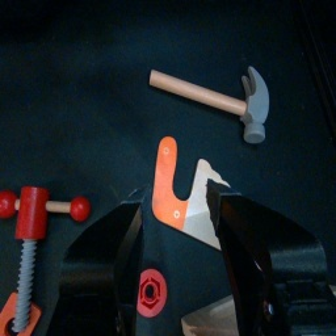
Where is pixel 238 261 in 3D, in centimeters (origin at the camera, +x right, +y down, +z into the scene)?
(3.7, 3.8, 11.0)

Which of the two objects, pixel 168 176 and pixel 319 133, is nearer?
pixel 168 176

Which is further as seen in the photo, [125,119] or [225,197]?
[125,119]

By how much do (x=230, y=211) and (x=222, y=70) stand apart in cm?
26.0

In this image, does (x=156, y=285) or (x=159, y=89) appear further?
(x=159, y=89)

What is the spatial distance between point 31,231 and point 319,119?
432 millimetres

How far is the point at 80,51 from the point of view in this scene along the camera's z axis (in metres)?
0.272

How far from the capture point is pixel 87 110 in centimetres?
25.7

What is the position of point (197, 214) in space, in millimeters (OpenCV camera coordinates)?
(36, 45, 261)

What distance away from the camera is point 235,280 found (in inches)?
4.14

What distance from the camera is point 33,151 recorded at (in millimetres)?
232

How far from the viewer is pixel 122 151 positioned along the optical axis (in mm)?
256

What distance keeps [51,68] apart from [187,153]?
19.0 cm

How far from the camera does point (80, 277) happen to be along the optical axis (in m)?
0.070

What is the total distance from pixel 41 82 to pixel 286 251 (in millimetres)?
286

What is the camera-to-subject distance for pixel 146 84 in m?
0.284

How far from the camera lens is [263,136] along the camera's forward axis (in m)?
0.291
